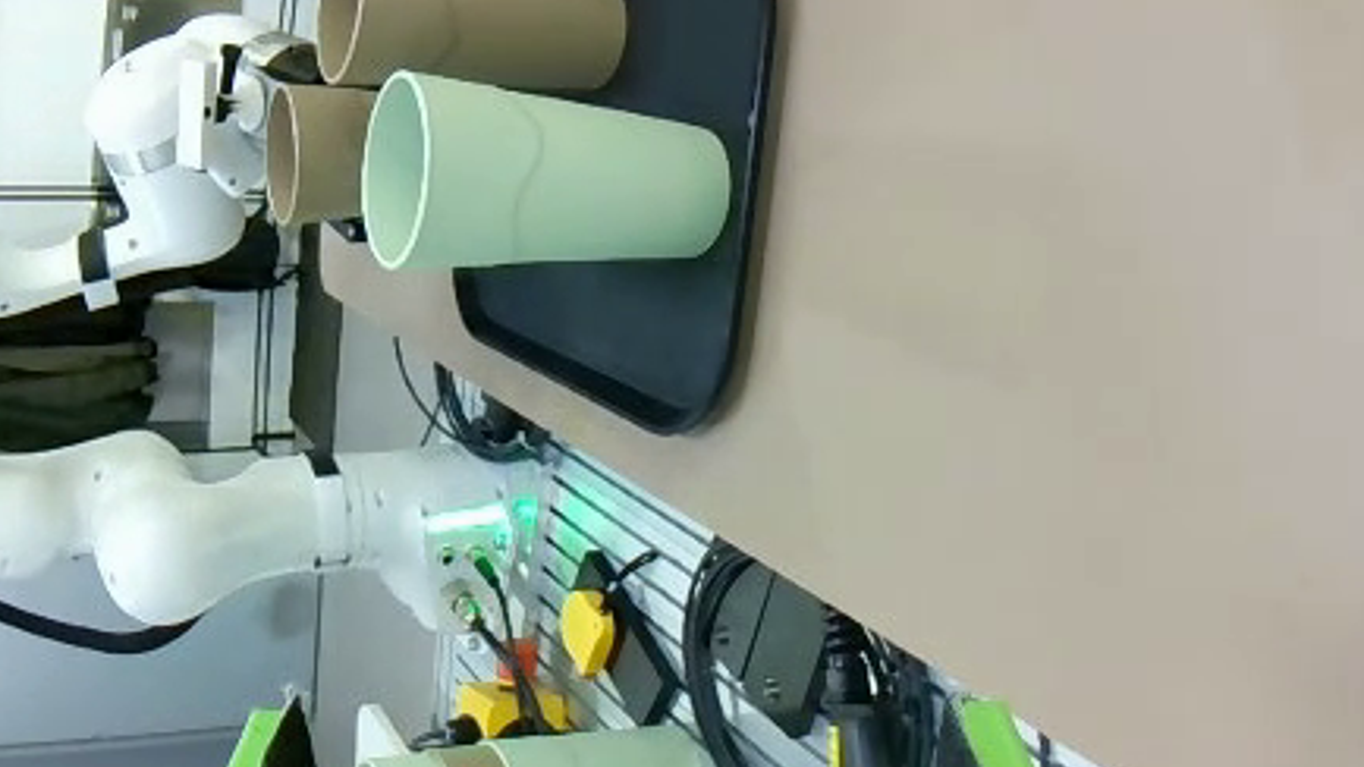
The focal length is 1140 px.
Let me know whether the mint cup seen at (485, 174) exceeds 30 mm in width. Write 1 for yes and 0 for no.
1

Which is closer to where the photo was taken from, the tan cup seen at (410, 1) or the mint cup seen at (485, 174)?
The nearer one is the mint cup.

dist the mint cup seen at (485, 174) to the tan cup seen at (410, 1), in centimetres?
Roughly 14.5 cm.

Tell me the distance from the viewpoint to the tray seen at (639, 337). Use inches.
That's 24.1 in.

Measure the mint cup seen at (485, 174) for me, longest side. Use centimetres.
That's around 17.3 cm.

